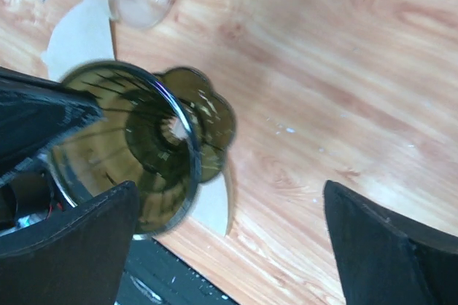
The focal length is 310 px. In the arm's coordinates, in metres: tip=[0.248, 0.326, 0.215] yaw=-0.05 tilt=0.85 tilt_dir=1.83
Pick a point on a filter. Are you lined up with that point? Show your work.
Filter: pixel (157, 143)
Spot straight below the gripper: (288, 152)
Gap right in the picture ≈ -0.079 m
Gap up in the picture ≈ 0.015 m
Picture right, in the arm's axes = (cos(yaw), sin(yaw)) = (cos(-0.05), sin(-0.05)) = (0.999, -0.050)
Picture up, in the arm's axes = (-sin(yaw), cos(yaw)) = (0.050, 0.999)
Move = gap right × picture right + gap up × picture up = -0.079 × (0.999, -0.050) + 0.015 × (0.050, 0.999) = (-0.078, 0.019) m
Goal = tip + move = (0.248, 0.326) + (-0.078, 0.019) = (0.170, 0.345) m
Distance to move = √((-0.078)² + 0.019²) = 0.080 m
Lined up (within 0.02 m)? 0.080 ≥ 0.02, so no
